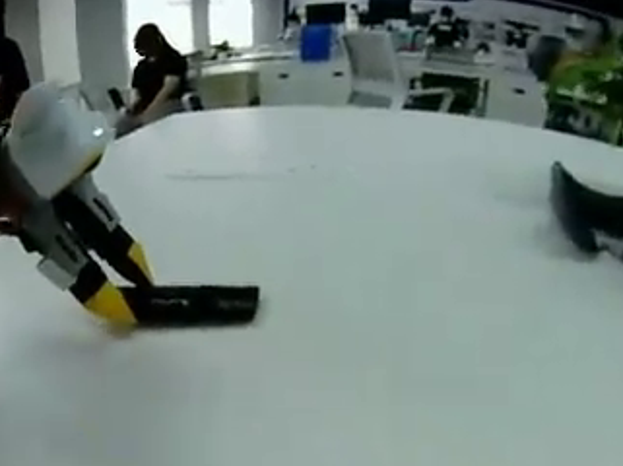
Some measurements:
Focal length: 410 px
Pixel (76, 230) is how far from pixel (488, 101)? [cm] Digits only.
248.5

Looking at this photo, what's the depth of pixel (546, 216)? [cm] Digits only.
46.6

Which is closer: pixel (76, 230), pixel (383, 191)?
pixel (76, 230)

